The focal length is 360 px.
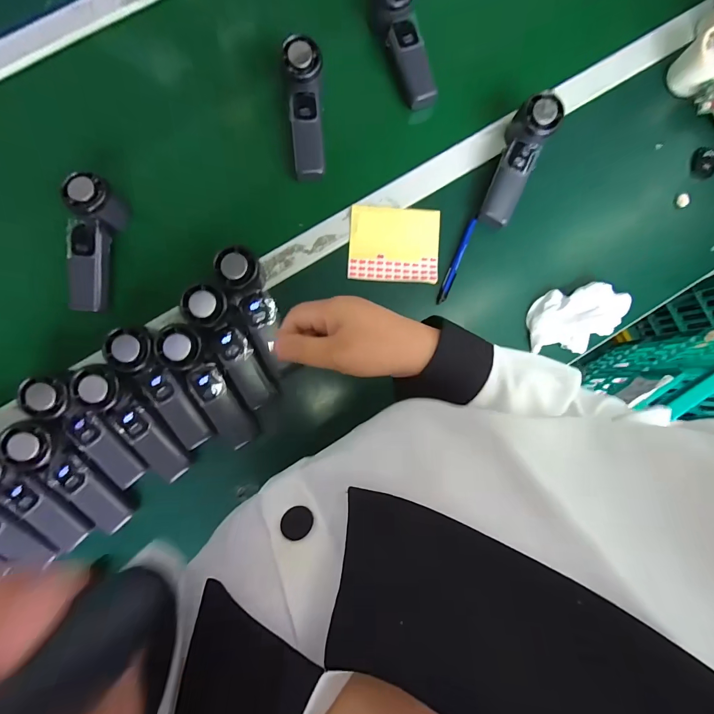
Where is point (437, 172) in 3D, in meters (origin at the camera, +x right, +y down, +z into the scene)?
(0.111, -0.255, 0.491)

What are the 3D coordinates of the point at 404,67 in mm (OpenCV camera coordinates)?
(64, -391, 480)

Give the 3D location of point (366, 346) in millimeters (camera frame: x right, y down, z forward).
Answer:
(6, -7, 252)

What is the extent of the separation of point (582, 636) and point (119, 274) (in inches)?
22.22

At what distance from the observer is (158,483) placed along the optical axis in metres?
0.43

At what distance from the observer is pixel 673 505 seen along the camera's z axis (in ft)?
0.42

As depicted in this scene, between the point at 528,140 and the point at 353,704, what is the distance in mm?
581

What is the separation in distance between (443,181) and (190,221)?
15.80 inches

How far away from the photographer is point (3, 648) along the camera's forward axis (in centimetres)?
8.7

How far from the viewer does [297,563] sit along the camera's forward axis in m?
0.18

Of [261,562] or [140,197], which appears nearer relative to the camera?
[261,562]

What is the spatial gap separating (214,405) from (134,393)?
0.09m

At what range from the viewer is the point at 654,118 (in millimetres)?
510

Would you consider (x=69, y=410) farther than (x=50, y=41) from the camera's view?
No

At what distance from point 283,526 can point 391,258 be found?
377 millimetres

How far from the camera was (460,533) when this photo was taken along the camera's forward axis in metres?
0.16

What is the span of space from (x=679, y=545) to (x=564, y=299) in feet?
1.35

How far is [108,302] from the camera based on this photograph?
460 millimetres

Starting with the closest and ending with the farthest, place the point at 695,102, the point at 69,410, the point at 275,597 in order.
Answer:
the point at 275,597 → the point at 69,410 → the point at 695,102

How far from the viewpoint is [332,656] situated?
0.14 meters

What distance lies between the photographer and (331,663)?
0.455ft

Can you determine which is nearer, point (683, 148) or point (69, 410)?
point (69, 410)

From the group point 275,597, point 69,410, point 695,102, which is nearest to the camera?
point 275,597
